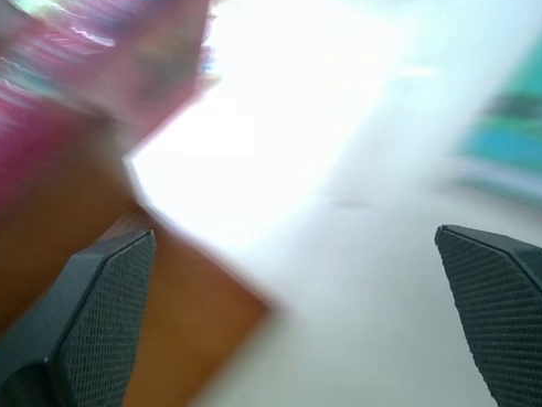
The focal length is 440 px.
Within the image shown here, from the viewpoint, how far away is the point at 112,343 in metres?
0.08

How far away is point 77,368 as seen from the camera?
6.3cm

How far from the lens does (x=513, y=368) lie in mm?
77

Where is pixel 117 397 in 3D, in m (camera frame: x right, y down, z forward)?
(-0.028, 0.035, 0.077)

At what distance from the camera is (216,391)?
280mm

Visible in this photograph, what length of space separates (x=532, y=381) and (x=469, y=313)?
2.3 centimetres

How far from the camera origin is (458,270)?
0.10m

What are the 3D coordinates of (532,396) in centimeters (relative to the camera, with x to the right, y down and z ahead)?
(4.3, 3.2, 7.2)

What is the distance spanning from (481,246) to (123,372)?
0.07 metres

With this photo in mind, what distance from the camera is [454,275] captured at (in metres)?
0.10

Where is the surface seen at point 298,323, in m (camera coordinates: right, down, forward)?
(0.019, 0.081, 0.293)

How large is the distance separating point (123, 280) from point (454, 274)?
7.3 centimetres

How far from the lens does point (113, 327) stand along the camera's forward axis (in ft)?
0.25

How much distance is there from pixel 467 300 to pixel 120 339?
2.86 inches

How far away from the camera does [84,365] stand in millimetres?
65

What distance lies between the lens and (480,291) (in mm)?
89
